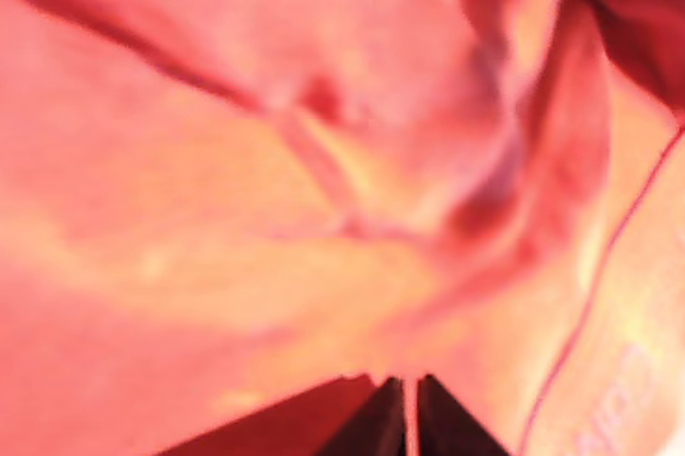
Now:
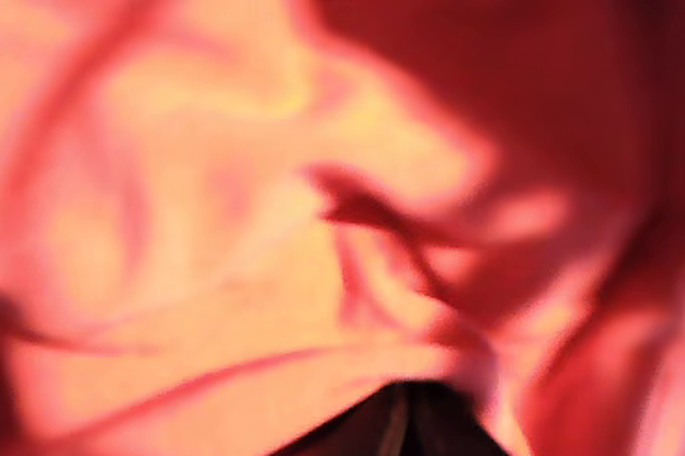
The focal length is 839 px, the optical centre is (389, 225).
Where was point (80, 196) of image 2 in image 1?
out of view
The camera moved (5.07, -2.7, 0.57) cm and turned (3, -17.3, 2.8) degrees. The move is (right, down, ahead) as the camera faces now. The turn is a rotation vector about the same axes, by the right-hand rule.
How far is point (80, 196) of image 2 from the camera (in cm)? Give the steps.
In image 1: out of view, so can't triangulate
Depth ≈ 12.6 cm
